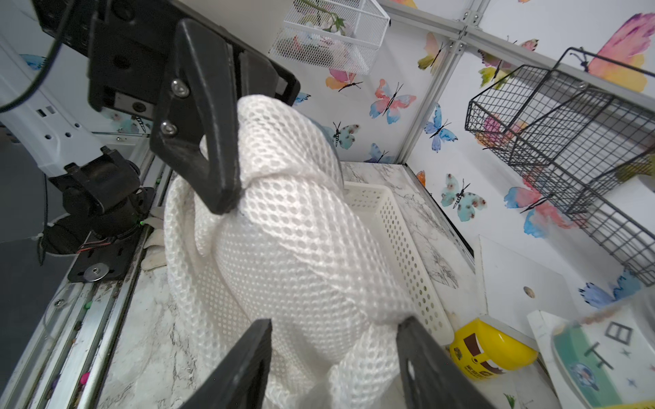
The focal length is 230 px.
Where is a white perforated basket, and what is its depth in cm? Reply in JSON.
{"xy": [369, 199], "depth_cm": 59.2}
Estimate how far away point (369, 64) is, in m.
0.482
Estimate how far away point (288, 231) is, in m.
0.073
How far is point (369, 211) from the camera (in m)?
0.613
